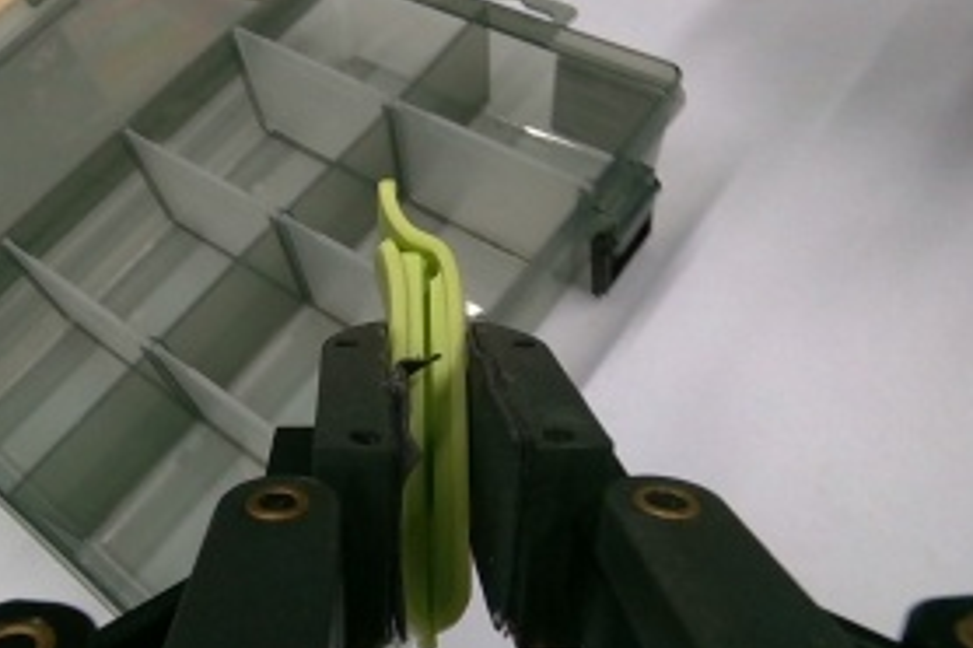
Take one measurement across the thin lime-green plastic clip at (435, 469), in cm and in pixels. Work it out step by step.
True span ≈ 5.1 cm
Edge pixels: (416, 227), (448, 625)
Span in pixels = √((448 - 416)² + (625 - 227)²) = 399 px
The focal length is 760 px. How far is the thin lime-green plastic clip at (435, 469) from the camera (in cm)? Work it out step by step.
Depth = focal length · true span / span in pixels = 760 · 5.1 / 399 = 9.7 cm
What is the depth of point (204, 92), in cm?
24.4
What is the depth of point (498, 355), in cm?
9.7
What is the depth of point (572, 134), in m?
0.248
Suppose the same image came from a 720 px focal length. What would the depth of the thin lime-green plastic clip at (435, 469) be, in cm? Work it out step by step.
Depth = focal length · true span / span in pixels = 720 · 5.1 / 399 = 9.2 cm
